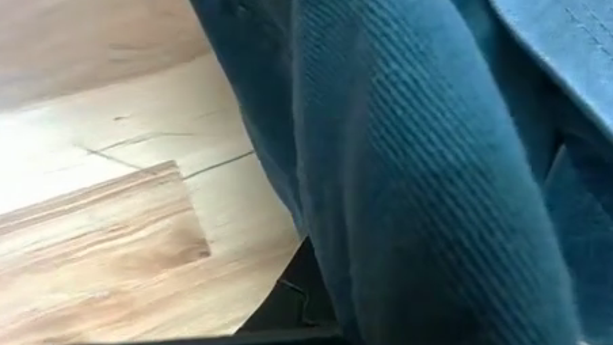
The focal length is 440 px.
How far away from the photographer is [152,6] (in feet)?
0.488

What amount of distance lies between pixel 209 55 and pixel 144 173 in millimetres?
50

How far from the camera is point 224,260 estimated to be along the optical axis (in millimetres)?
186

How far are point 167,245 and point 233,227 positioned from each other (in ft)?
0.088

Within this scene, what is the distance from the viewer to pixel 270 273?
0.640 ft

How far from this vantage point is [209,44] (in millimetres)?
158

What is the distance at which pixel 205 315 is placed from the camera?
0.192 m

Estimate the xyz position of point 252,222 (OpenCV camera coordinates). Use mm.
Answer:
(-22, 21, 185)

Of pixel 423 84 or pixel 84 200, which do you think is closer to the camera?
pixel 423 84

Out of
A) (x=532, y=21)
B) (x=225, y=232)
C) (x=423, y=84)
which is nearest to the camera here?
(x=423, y=84)

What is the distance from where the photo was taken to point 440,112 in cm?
6.2

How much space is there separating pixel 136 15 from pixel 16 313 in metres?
0.118

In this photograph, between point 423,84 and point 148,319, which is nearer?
point 423,84

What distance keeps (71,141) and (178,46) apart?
0.049 meters

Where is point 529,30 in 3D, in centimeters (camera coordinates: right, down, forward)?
(7.2, -4.6, 13.8)

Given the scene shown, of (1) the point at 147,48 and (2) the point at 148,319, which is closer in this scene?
(1) the point at 147,48

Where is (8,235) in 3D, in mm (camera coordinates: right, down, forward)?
(-105, 22, 158)

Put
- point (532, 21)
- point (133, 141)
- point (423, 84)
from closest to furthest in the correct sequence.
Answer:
point (423, 84) → point (532, 21) → point (133, 141)

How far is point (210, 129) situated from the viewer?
0.167 m

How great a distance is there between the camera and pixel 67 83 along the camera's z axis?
14.9 centimetres

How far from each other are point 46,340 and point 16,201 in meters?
0.059

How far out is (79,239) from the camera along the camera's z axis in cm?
16.6

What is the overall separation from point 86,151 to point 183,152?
0.107 feet
